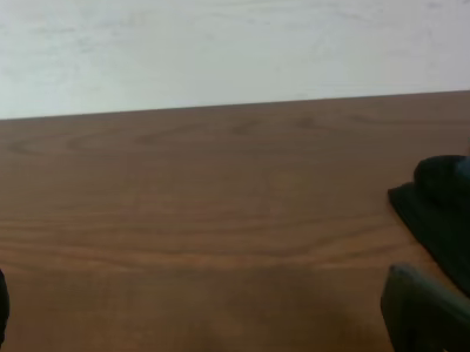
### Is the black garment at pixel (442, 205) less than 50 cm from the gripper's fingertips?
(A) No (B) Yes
B

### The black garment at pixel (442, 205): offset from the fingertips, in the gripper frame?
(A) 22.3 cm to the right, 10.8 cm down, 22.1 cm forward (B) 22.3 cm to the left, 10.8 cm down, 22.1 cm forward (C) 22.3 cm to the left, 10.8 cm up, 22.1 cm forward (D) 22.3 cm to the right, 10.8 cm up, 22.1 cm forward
A

